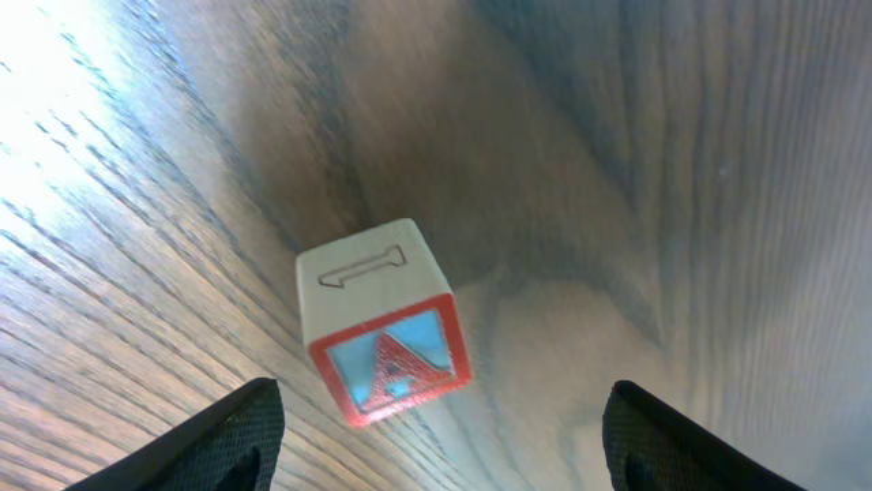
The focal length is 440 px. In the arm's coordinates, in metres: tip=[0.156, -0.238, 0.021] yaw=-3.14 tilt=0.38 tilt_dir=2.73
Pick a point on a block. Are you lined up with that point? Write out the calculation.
Block: at (383, 336)
Going straight down, the gripper lands at: (432, 396)
Gap right in the picture ≈ -0.009 m
Gap up in the picture ≈ 0.020 m
Picture right, in the arm's axes = (cos(yaw), sin(yaw)) = (cos(-3.14), sin(-3.14)) = (-1.000, -0.002)
Picture up, in the arm's axes = (-sin(yaw), cos(yaw)) = (0.002, -1.000)
Move = gap right * picture right + gap up * picture up = -0.009 * (-1.000, -0.002) + 0.020 * (0.002, -1.000) = (0.009, -0.020) m
New position = tip + move = (0.156, -0.238) + (0.009, -0.020) = (0.165, -0.258) m
Distance to move = sqrt(0.009^2 + (-0.020)^2) = 0.022 m
Lined up (within 0.02 m)? 0.022 >= 0.02, so no
